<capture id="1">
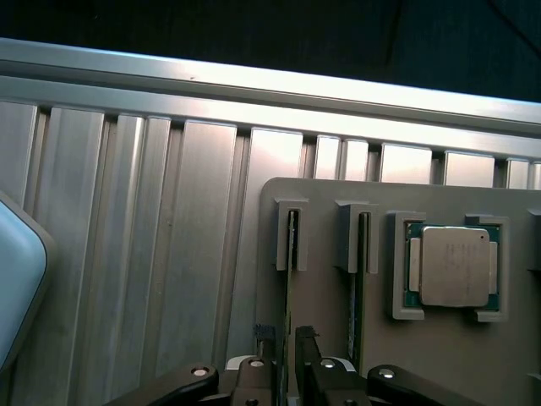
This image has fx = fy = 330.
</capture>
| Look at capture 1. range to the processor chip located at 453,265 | 178 millimetres |
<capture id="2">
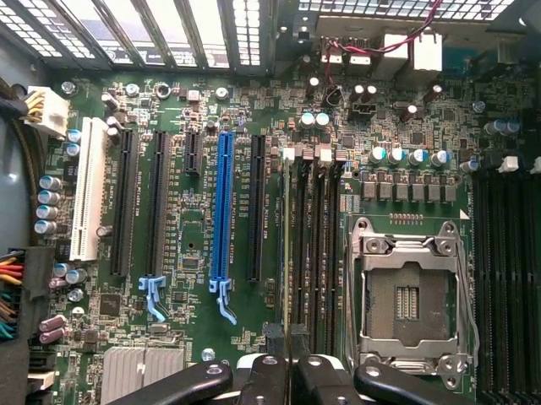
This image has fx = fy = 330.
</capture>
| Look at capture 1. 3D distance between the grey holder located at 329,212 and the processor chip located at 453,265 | 72 millimetres |
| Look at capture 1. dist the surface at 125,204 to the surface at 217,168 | 58 millimetres |
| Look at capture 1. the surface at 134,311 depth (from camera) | 195 millimetres |
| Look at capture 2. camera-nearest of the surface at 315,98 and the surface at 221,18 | the surface at 221,18 |
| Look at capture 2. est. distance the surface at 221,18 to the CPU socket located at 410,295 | 191 millimetres |
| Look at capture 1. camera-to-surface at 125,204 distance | 198 millimetres |
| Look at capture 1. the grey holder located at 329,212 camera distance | 193 millimetres |
